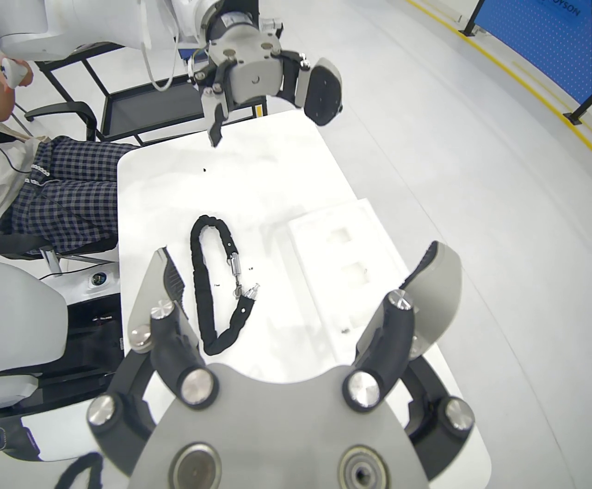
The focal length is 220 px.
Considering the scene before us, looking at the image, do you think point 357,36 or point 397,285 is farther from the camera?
point 357,36

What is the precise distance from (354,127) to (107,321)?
174.2 centimetres

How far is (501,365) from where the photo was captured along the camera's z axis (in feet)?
3.10

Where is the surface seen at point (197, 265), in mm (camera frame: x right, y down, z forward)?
(-209, 71, 489)

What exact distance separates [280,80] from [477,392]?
1.39m

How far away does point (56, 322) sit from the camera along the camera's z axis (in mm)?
404

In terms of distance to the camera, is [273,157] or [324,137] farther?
[324,137]

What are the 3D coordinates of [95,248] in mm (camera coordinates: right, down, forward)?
(-628, 51, 679)

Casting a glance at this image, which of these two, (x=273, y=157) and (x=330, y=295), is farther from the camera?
(x=273, y=157)

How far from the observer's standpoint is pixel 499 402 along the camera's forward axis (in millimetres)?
881

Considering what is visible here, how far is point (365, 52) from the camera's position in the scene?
6.521 ft

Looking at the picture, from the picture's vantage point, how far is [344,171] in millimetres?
1410

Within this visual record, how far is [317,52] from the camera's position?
195.5 cm

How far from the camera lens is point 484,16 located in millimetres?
1973

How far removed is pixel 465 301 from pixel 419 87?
1736mm

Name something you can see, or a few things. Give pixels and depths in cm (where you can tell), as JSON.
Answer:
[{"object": "small key", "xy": [249, 291], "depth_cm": 47.4}, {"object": "chain", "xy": [204, 287]}]

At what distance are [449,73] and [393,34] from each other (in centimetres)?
77.2

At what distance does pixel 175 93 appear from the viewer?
110.7 centimetres
